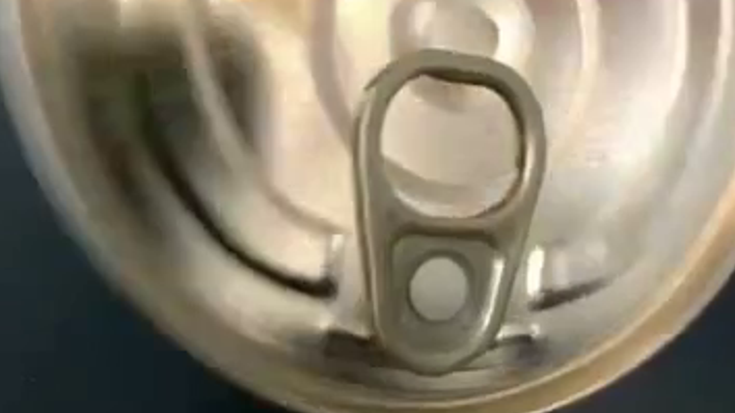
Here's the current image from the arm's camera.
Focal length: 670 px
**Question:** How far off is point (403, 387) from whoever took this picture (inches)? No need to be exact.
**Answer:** ~3 in

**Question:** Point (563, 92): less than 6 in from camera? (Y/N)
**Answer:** Y

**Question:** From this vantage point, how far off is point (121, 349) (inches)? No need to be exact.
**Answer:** ~4 in

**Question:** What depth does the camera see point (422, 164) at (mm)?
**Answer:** ~113 mm

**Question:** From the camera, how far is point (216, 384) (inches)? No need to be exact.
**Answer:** ~4 in

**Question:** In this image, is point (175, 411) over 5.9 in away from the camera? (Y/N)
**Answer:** N

